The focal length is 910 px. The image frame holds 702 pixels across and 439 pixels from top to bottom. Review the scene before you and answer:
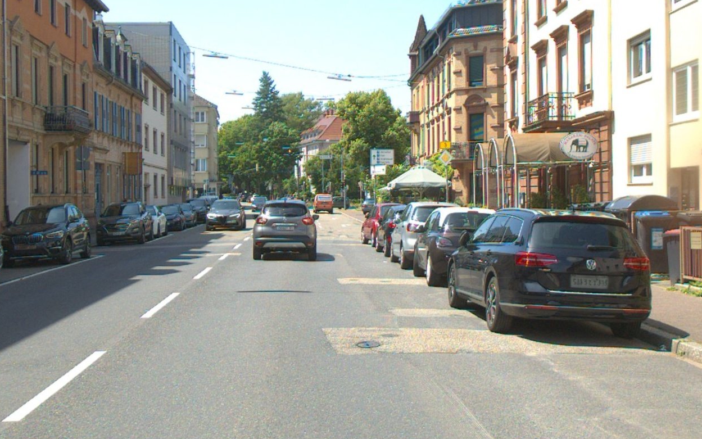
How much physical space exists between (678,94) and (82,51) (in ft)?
93.9

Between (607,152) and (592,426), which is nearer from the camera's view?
(592,426)

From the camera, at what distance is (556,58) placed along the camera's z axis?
110 ft

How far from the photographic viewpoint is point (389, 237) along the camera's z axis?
2626 centimetres

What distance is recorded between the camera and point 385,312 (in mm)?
13046

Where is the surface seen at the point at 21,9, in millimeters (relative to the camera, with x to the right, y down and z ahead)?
(-12047, -7297, 32711)

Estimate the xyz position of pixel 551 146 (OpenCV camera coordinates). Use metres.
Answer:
(6.45, -2.24, 29.48)

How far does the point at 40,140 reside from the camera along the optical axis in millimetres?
35408

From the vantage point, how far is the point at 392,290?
54.0 ft

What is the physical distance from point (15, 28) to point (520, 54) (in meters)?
20.3

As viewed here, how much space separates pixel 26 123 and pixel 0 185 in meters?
3.60

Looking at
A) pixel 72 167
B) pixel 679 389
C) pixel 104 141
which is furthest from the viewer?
pixel 104 141

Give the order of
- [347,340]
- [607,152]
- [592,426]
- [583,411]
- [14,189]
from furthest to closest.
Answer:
[14,189], [607,152], [347,340], [583,411], [592,426]

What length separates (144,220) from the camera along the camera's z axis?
35881 millimetres

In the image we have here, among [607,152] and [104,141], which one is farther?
[104,141]

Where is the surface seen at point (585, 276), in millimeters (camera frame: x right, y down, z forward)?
(2624, 614, 10274)

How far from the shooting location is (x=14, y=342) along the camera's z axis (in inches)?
402

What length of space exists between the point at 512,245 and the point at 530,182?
91.7ft

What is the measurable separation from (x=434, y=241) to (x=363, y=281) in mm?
1708

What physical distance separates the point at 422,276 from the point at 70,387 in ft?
42.9

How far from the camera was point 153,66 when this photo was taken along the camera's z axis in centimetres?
7123

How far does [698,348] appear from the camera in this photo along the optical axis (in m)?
9.73
